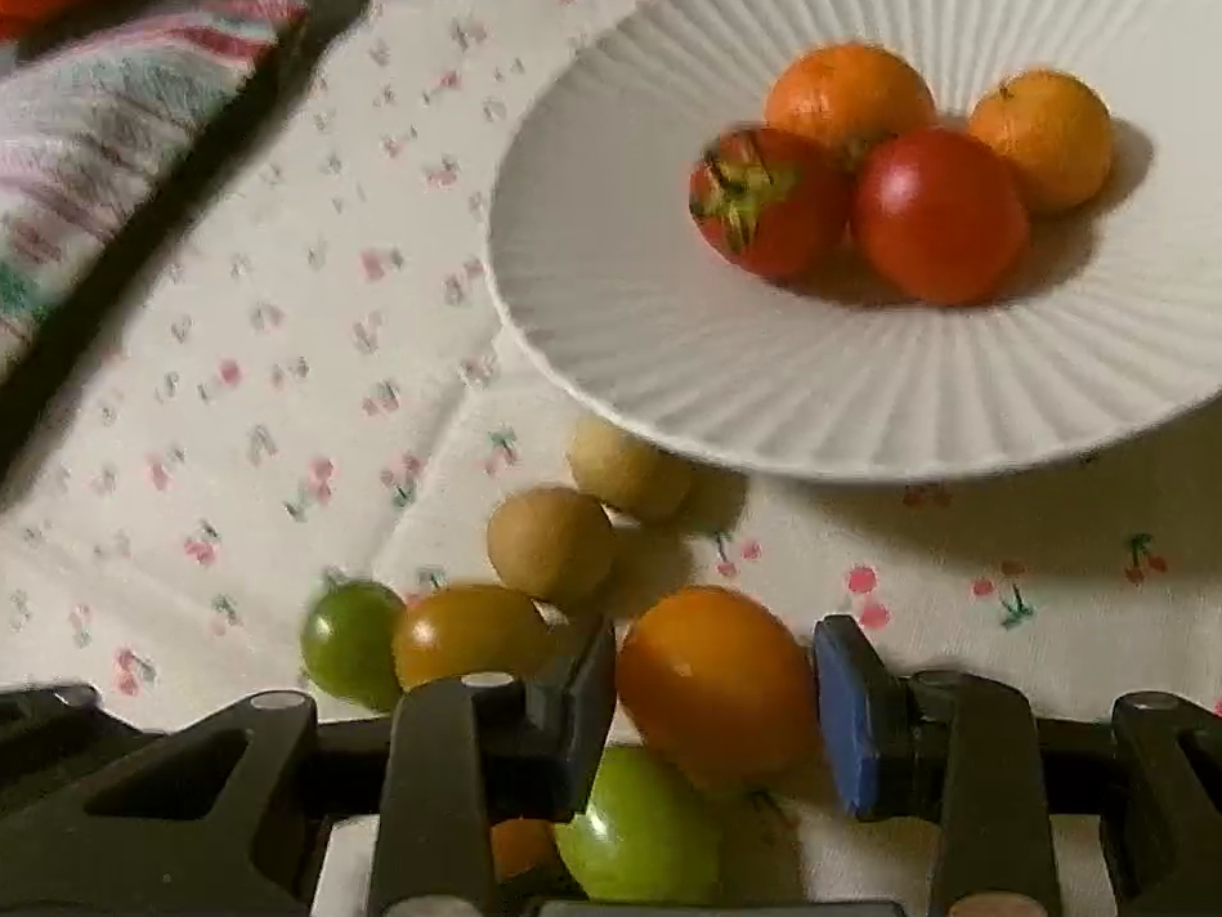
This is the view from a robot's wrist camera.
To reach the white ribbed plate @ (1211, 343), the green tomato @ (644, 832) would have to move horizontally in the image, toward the right.
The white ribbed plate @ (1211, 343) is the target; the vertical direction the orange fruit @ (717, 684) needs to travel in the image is up.
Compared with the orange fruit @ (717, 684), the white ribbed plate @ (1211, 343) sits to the right in the photo.
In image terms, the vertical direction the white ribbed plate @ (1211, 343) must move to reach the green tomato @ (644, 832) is down.
